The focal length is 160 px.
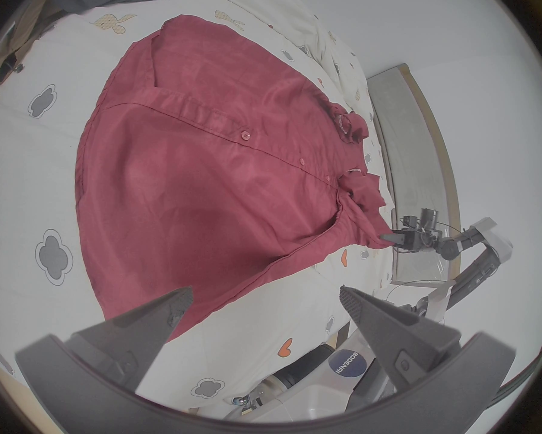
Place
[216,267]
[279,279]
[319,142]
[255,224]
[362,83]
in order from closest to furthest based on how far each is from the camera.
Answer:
[216,267]
[255,224]
[279,279]
[319,142]
[362,83]

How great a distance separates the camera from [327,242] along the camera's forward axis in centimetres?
24.2

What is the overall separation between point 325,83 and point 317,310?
662 millimetres

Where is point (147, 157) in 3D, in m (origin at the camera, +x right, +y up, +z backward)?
(-0.108, 0.052, -0.108)

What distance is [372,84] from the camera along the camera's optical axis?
87.2cm

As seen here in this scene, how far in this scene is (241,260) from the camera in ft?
0.538

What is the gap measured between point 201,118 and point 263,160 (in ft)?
0.295

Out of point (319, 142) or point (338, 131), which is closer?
point (319, 142)

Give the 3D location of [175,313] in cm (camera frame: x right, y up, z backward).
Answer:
(-5.1, -5.3, -6.8)

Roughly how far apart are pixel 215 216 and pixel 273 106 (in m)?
0.203

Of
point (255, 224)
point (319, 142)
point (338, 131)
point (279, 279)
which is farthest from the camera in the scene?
point (338, 131)

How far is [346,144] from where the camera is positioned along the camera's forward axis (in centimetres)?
40.7

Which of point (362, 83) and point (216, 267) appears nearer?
point (216, 267)

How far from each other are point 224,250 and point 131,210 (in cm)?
9.4

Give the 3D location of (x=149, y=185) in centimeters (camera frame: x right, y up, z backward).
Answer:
(-10.4, 2.7, -11.1)

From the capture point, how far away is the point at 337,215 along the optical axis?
0.992 ft

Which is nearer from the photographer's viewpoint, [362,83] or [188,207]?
[188,207]

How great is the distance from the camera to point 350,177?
0.333 m

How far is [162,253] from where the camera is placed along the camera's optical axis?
0.385 ft

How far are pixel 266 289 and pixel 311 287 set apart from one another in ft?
0.337

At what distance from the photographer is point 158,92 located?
102mm

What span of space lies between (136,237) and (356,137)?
1.757ft

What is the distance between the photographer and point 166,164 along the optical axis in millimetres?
120
